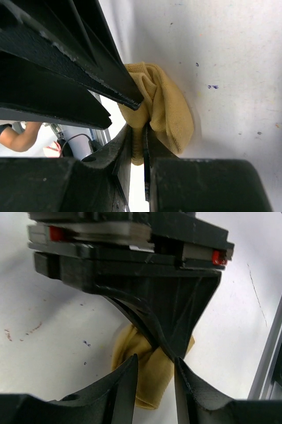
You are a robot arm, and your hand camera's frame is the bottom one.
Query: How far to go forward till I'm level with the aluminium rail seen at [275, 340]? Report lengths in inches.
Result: 4.1 in
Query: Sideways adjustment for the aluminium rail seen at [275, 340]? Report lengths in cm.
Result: 16.9 cm right
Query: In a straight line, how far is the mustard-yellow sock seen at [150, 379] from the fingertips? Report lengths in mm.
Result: 21 mm
